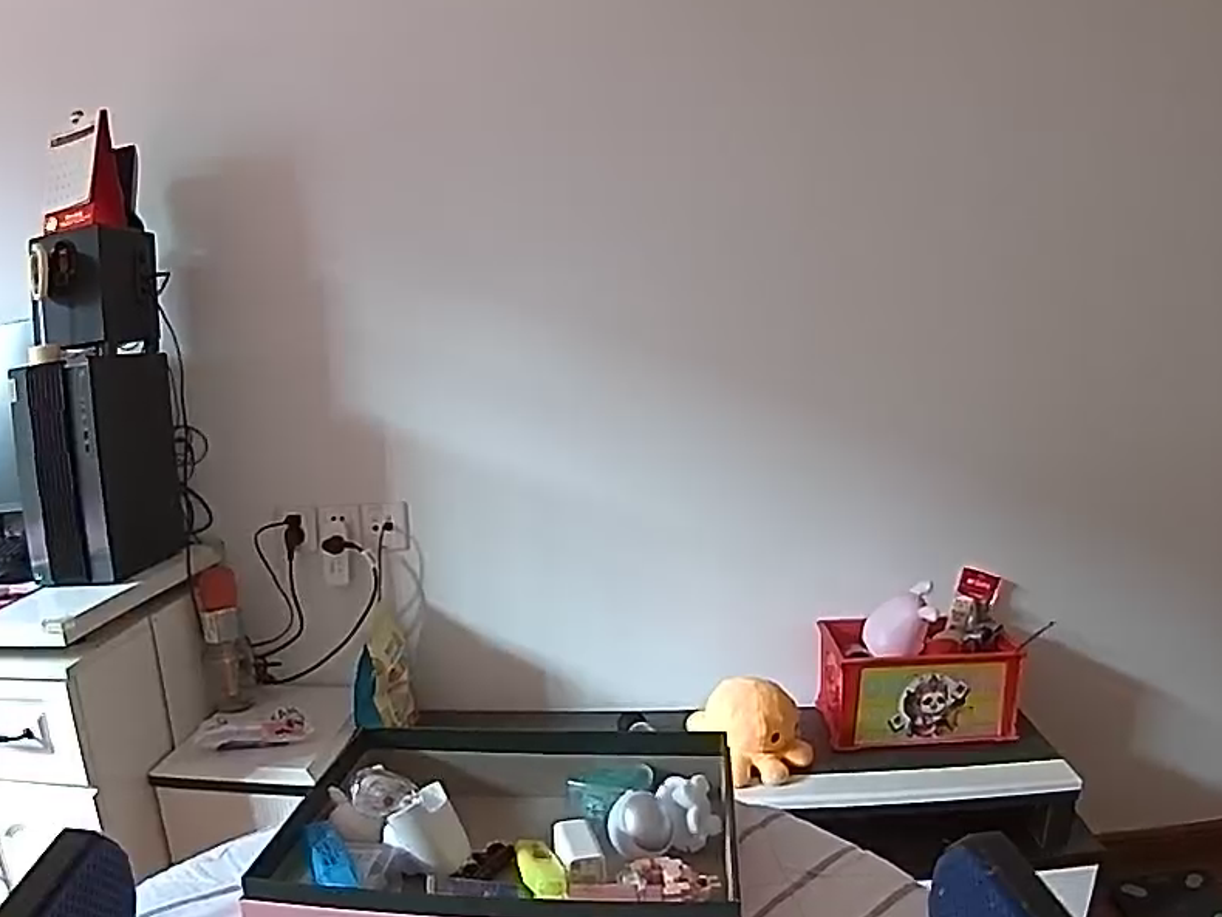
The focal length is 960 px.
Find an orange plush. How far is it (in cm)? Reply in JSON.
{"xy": [754, 716], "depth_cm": 136.3}
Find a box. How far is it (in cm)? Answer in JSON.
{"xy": [505, 780], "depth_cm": 69.4}
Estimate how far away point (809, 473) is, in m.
1.561
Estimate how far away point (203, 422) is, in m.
1.666
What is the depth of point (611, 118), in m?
1.487
